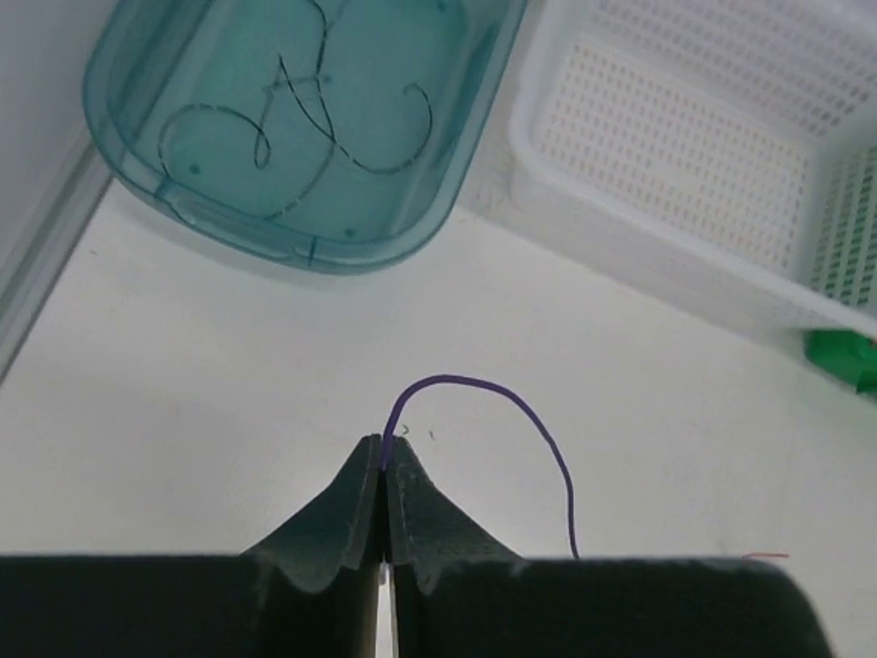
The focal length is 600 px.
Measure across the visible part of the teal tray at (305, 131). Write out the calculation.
True size ~ 25.2 cm
Edges: (94, 136), (480, 136)
Size in the image = 480 - 94 = 386 px
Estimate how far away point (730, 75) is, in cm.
54.1
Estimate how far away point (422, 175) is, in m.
0.480
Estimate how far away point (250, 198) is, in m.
0.459
